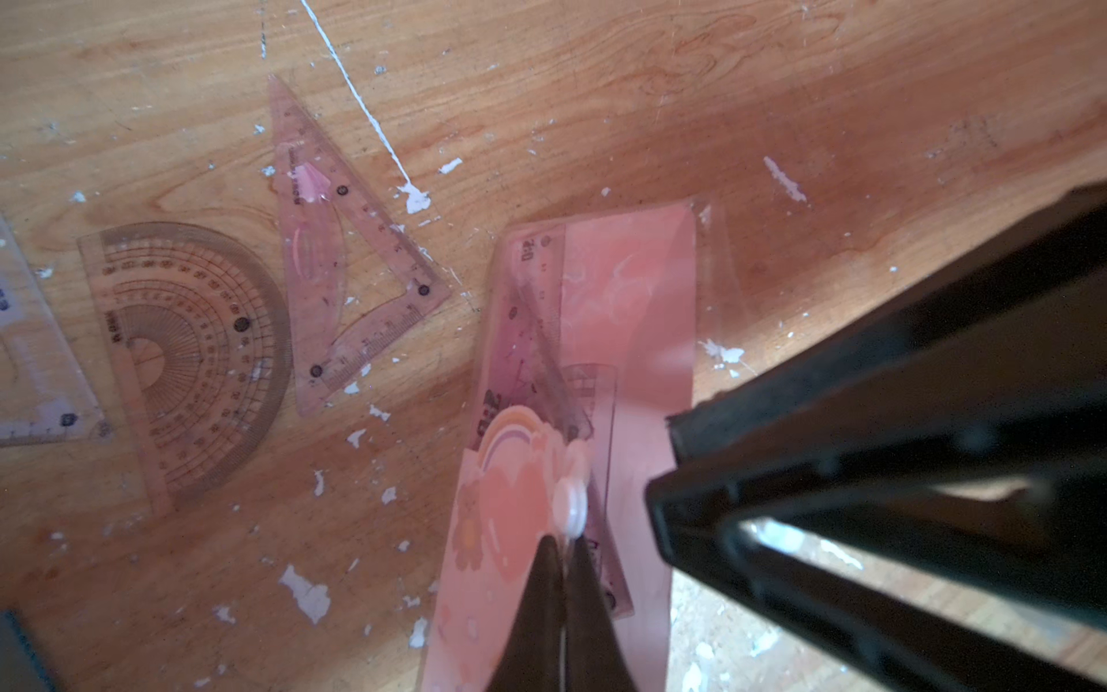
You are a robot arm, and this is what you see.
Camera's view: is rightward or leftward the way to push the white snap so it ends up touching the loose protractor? leftward
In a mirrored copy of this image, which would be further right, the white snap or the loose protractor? the loose protractor
